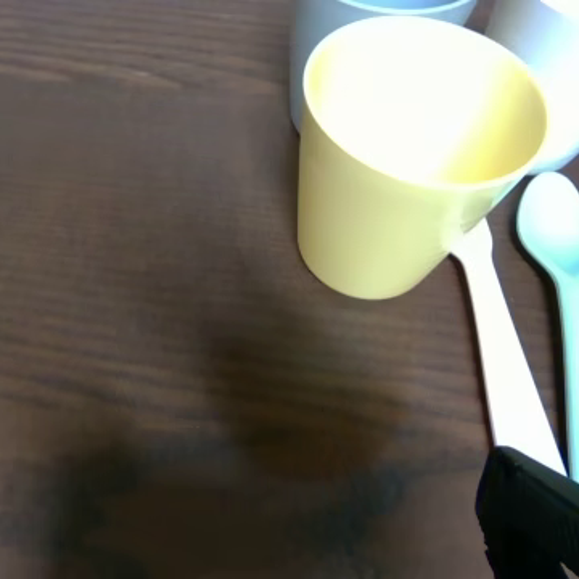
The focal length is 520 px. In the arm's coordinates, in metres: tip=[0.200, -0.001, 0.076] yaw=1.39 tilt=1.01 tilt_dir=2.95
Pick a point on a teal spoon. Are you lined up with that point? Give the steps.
Teal spoon: at (557, 234)
Going straight down, the gripper lands at: (212, 535)
Gap right in the picture ≈ 0.150 m
Gap up in the picture ≈ 0.121 m
Picture right, in the arm's axes = (cos(yaw), sin(yaw)) = (cos(1.39), sin(1.39)) = (0.180, 0.984)
Picture up, in the arm's axes = (-sin(yaw), cos(yaw)) = (-0.984, 0.180)
Move = gap right × picture right + gap up × picture up = 0.150 × (0.180, 0.984) + 0.121 × (-0.984, 0.180) = (-0.092, 0.169) m
New position = tip + move = (0.200, -0.001) + (-0.092, 0.169) = (0.108, 0.168) m
Distance to move = √((-0.092)² + 0.169²) = 0.192 m
Lined up (within 0.02 m)? 0.192 ≥ 0.02, so no
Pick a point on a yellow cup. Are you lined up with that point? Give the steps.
Yellow cup: at (423, 123)
Going straight down, the gripper lands at: (212, 535)
Gap right in the picture ≈ 0.079 m
Gap up in the picture ≈ 0.140 m
Picture right, in the arm's axes = (cos(yaw), sin(yaw)) = (cos(1.39), sin(1.39)) = (0.180, 0.984)
Picture up, in the arm's axes = (-sin(yaw), cos(yaw)) = (-0.984, 0.180)
Move = gap right × picture right + gap up × picture up = 0.079 × (0.180, 0.984) + 0.140 × (-0.984, 0.180) = (-0.124, 0.103) m
New position = tip + move = (0.200, -0.001) + (-0.124, 0.103) = (0.076, 0.102) m
Distance to move = √((-0.124)² + 0.103²) = 0.161 m
Lined up (within 0.02 m)? 0.161 ≥ 0.02, so no
